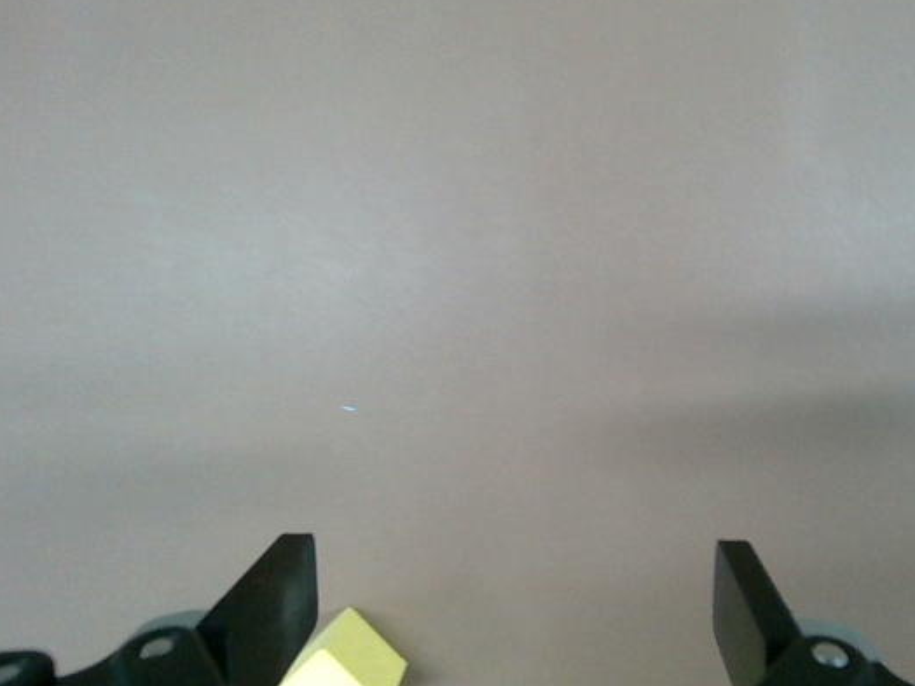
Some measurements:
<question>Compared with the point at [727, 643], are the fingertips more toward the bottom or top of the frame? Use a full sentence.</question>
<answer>The fingertips are nearer the top of the frame than the point at [727, 643].</answer>
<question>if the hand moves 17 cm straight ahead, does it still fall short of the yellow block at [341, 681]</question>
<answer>Yes</answer>
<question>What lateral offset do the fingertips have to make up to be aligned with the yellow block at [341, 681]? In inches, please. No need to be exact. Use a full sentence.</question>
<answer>The horizontal offset in the image from the tool tip to the yellow block at [341, 681] is 5 in to the left.</answer>
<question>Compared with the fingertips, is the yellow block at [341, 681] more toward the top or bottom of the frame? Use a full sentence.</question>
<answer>The yellow block at [341, 681] is nearer the bottom of the frame than the fingertips.</answer>
